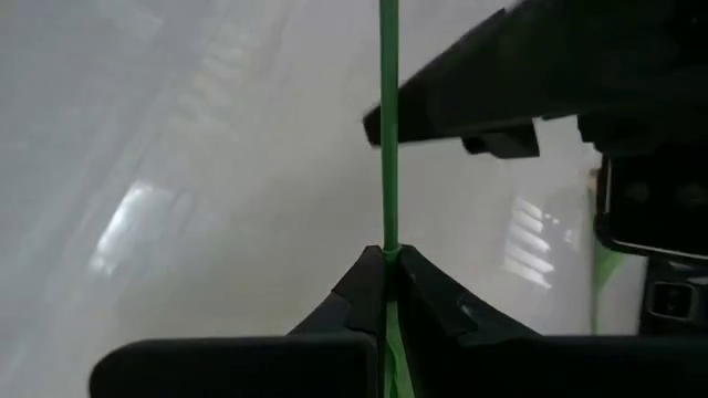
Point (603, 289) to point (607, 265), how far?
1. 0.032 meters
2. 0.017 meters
1
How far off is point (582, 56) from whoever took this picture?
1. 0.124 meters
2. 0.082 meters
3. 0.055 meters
2
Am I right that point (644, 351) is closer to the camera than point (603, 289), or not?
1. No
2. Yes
2
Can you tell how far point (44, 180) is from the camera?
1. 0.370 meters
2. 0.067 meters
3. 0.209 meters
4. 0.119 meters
3
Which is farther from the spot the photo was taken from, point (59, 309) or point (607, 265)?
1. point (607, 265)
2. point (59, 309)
1
